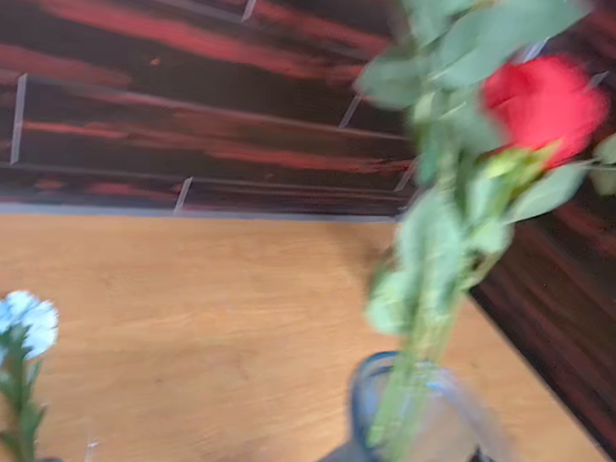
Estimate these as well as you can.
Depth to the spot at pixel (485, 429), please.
283 millimeters
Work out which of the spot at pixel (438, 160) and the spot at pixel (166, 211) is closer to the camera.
the spot at pixel (438, 160)
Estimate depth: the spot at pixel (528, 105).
279 millimeters
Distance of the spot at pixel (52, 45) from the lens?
436 millimeters
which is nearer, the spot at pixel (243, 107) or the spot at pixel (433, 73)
the spot at pixel (433, 73)
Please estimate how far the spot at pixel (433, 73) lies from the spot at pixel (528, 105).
67 millimeters
